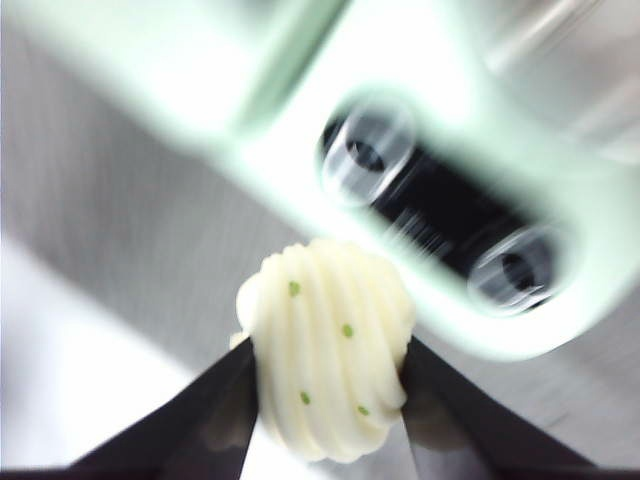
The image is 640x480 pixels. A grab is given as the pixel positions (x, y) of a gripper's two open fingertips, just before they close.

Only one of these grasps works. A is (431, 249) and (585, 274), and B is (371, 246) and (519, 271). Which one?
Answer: A

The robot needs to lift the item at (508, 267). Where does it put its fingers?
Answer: [[418, 280], [599, 256]]

